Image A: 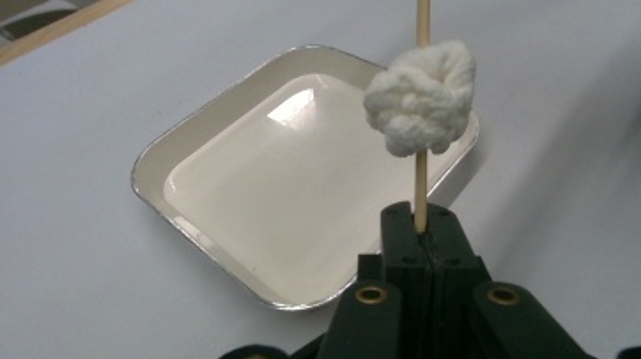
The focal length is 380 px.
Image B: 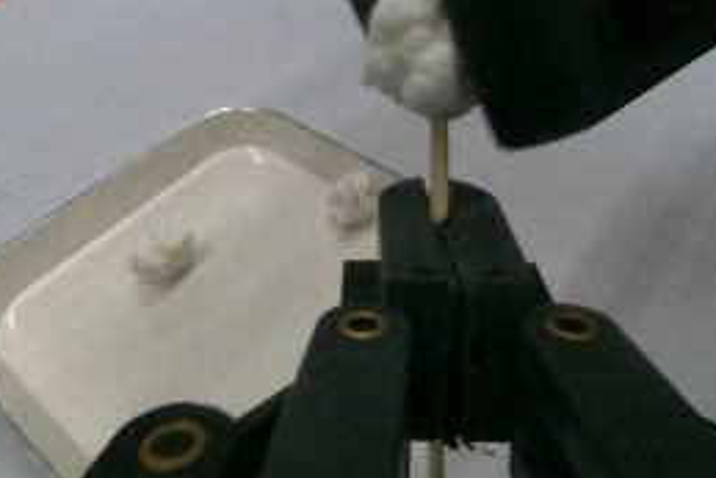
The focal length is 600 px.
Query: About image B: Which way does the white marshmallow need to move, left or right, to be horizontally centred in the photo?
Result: right
